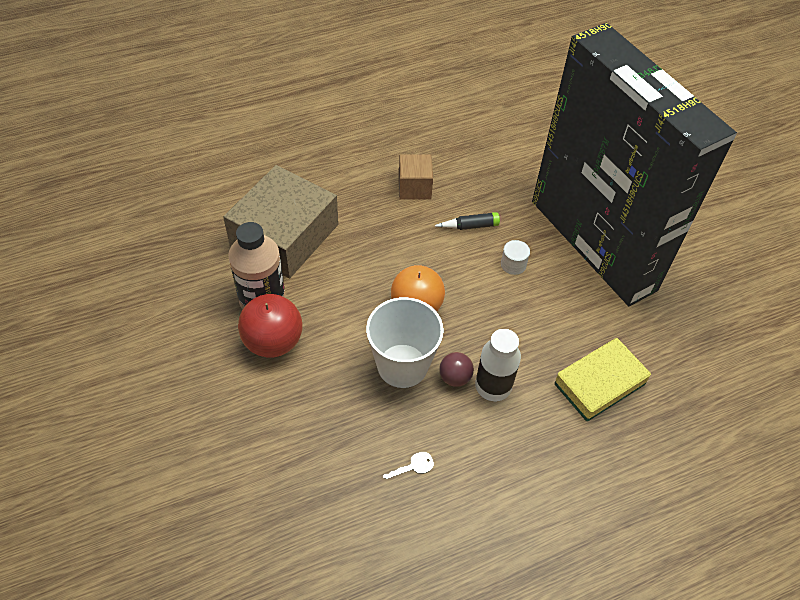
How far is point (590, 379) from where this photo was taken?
3.012 ft

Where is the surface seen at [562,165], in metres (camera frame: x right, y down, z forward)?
(0.203, -0.168, 1.006)

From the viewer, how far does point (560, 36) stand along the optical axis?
52.01 inches

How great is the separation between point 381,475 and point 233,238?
365mm

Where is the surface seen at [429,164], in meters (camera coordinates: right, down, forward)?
(0.040, -0.183, 1.082)

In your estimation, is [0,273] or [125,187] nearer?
[0,273]

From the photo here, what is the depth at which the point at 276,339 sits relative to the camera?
35.67 inches

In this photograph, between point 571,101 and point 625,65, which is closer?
point 625,65

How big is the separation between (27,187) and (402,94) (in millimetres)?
553

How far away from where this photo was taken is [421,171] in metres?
1.07

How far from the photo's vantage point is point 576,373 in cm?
92.2

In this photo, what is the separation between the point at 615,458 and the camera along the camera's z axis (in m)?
0.89

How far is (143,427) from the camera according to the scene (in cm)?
89.6

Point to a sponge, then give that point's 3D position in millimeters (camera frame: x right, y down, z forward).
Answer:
[602,379], at (232, 91, 919)

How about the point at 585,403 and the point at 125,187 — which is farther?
the point at 125,187

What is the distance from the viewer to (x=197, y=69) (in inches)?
49.11

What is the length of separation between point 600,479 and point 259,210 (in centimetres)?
51.7

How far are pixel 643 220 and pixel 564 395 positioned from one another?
21.9 cm
